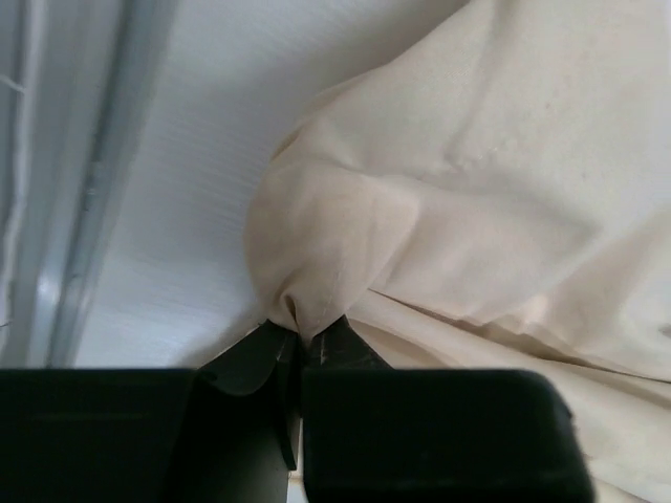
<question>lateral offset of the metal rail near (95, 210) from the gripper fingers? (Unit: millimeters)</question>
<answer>left by 78</answer>
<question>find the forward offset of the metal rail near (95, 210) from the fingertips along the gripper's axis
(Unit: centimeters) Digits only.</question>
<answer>2.4</answer>
